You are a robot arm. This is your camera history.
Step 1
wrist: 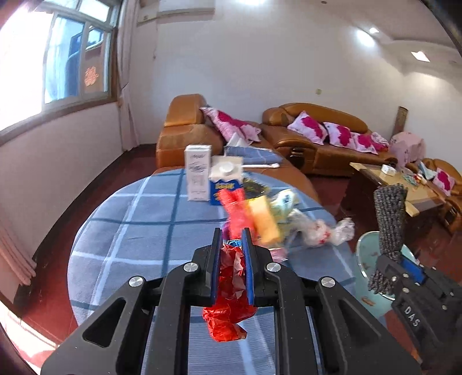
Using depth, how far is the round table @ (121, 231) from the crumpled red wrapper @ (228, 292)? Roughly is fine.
Approximately 320mm.
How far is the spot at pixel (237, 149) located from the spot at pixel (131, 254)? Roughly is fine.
Approximately 1099mm.
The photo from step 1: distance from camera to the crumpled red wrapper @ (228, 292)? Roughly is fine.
Approximately 88mm.
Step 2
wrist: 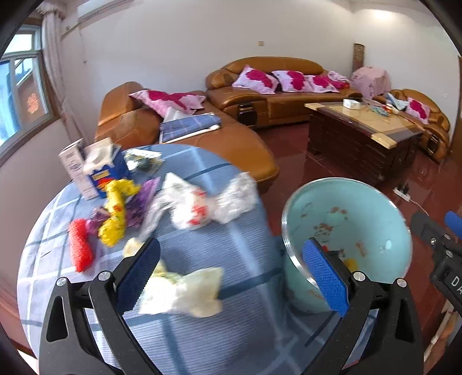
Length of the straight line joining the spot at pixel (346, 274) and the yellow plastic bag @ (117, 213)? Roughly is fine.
Approximately 262mm.
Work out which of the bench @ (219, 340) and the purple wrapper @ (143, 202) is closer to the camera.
The bench.
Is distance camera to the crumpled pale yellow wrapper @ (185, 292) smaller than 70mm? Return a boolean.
False
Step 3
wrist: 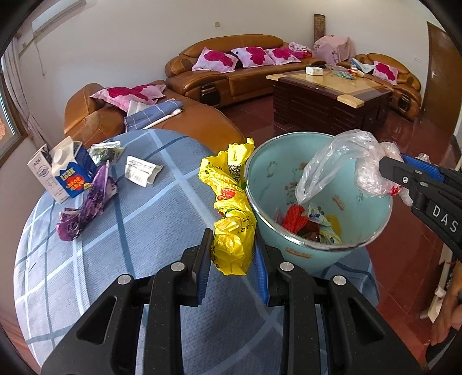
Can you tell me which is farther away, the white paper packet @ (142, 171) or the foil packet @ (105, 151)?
The foil packet.
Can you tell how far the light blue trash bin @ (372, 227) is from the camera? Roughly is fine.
Approximately 195mm.
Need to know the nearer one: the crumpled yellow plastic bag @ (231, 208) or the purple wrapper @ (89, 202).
The crumpled yellow plastic bag.
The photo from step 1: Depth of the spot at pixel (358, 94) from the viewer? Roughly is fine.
Approximately 2366mm.
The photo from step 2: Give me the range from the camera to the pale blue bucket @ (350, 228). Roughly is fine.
Approximately 318mm.
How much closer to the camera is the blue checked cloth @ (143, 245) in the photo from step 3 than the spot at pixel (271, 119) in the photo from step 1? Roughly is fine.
2058mm.
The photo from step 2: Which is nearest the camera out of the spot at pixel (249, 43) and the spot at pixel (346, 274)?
The spot at pixel (346, 274).
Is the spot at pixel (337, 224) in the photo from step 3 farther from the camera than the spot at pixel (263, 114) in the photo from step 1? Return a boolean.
False
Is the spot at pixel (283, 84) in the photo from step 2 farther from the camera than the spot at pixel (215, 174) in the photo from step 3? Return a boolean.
True
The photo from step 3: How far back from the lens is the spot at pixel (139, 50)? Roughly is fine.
Approximately 1562mm.
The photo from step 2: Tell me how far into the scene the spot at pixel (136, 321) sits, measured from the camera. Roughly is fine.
Approximately 131mm.
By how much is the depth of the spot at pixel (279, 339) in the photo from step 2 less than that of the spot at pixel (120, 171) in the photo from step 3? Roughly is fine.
154mm.
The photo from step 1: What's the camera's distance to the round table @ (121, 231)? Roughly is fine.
Approximately 313mm.
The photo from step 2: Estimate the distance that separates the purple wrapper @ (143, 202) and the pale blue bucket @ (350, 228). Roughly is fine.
Approximately 400mm.
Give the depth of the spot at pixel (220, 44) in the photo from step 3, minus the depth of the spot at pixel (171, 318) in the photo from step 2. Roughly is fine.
1684mm.
